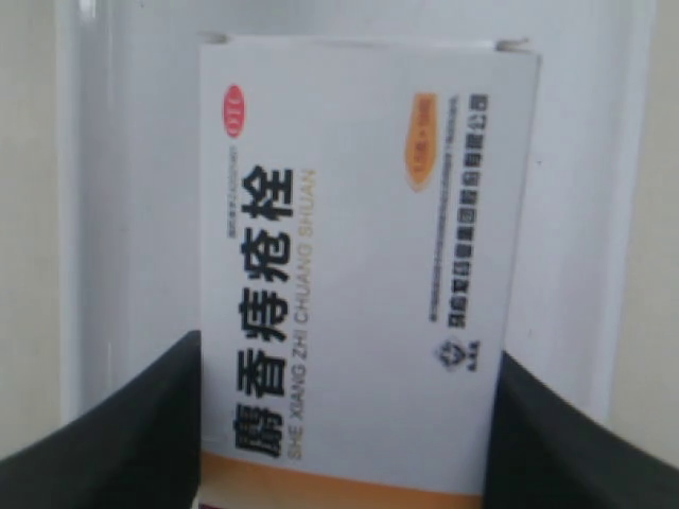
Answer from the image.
What's the range from the camera to the tray @ (128, 212) (cm)? -> around 18.7 cm
What's the range from the camera to the box @ (361, 244) (cm)? -> around 9.3 cm
What's the range from the camera to the surface at (672, 352) (cm)? -> around 20.0 cm
What's the range from the camera to the surface at (244, 215) (cm)? -> around 9.6 cm
What's the range from the camera to the surface at (524, 118) (cm)? -> around 8.7 cm
What's the range from the camera to the surface at (459, 398) (cm)? -> around 9.6 cm
What is the depth value of the surface at (335, 403) (cm)? -> around 9.9 cm
Compute the depth of the surface at (192, 360) in camera coordinates. In cm, please. -> around 10.0 cm
